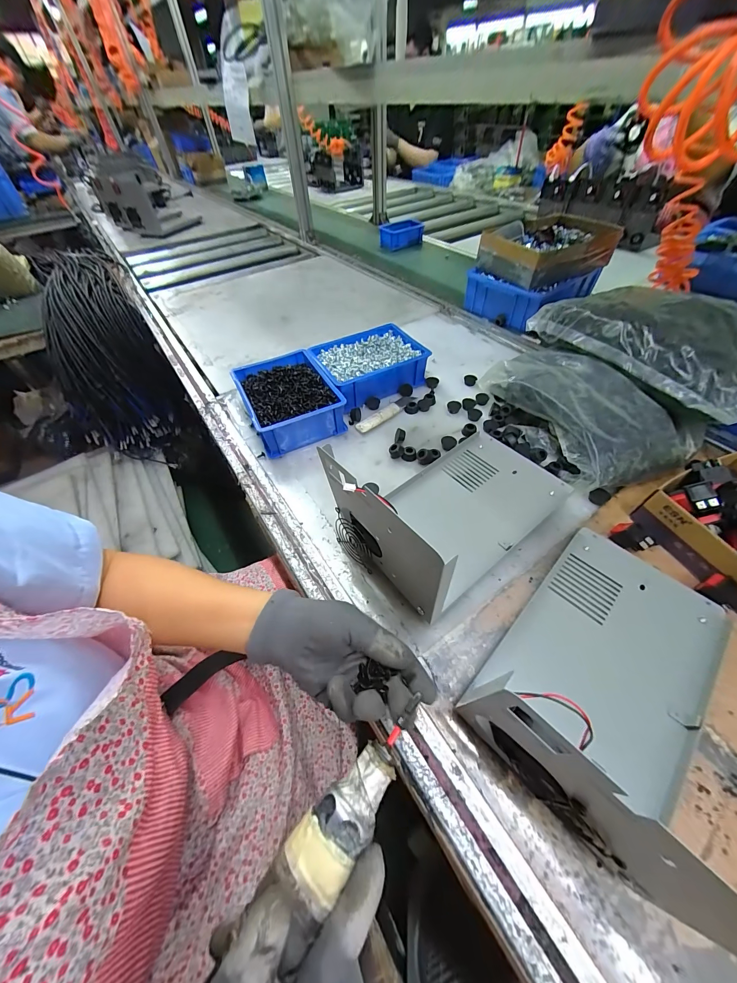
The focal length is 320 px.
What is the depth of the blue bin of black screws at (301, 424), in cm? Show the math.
Opposite edges: (248, 416), (334, 384)
True size ≈ 16.1 cm
Size in the image = sqrt((334 - 248)^2 + (416 - 384)^2) = 92 px
Depth = focal length * true size / size in the image = 320 * 16.1 / 92 = 56.0 cm
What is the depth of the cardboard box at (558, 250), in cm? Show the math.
Opposite edges: (477, 268), (621, 227)
True size ≈ 33.8 cm
Size in the image = sqrt((621 - 477)^2 + (268 - 227)^2) = 150 px
Depth = focal length * true size / size in the image = 320 * 33.8 / 150 = 72.1 cm
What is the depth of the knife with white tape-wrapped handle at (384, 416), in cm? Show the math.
Opposite edges: (357, 431), (411, 397)
True size ≈ 11.3 cm
Size in the image = sqrt((411 - 357)^2 + (431 - 397)^2) = 64 px
Depth = focal length * true size / size in the image = 320 * 11.3 / 64 = 56.5 cm
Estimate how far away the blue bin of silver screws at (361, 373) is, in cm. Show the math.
Opposite edges: (334, 384), (429, 350)
True size ≈ 19.6 cm
Size in the image = sqrt((429 - 334)^2 + (384 - 350)^2) = 101 px
Depth = focal length * true size / size in the image = 320 * 19.6 / 101 = 62.1 cm
